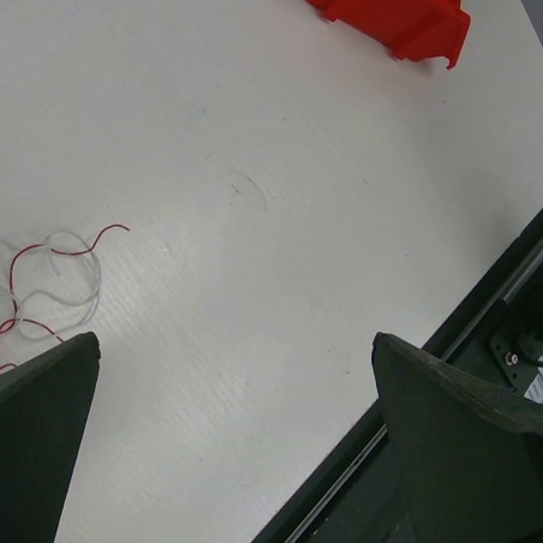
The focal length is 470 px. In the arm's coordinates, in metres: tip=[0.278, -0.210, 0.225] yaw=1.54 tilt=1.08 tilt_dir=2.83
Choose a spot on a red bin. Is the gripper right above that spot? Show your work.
Red bin: at (419, 27)
Spot straight below the gripper: (103, 346)
Error right in the image ~ 0.271 m
Error up in the image ~ 0.297 m
Image right, in the arm's axes = (cos(yaw), sin(yaw)) = (cos(1.54), sin(1.54)) = (0.031, 1.000)
Image up, in the arm's axes = (-sin(yaw), cos(yaw)) = (-1.000, 0.031)
Move = error right * image right + error up * image up = 0.271 * (0.031, 1.000) + 0.297 * (-1.000, 0.031) = (-0.289, 0.280) m
Goal = tip + move = (0.278, -0.210) + (-0.289, 0.280) = (-0.011, 0.070) m
Length of the move = sqrt((-0.289)**2 + 0.280**2) = 0.402 m
Lined up (within 0.02 m)? 0.402 >= 0.02, so no
